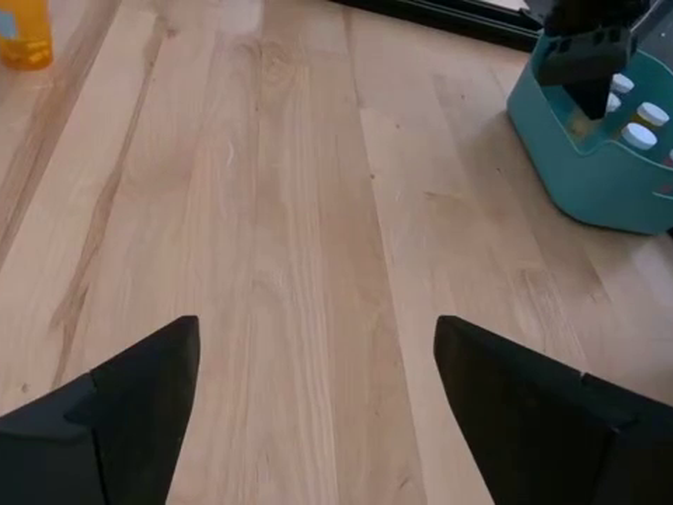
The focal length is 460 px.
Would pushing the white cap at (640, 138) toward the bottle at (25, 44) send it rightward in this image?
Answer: No
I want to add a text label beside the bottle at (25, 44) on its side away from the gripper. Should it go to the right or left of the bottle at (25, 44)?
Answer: Left
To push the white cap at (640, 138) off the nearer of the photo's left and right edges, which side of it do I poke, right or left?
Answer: Left
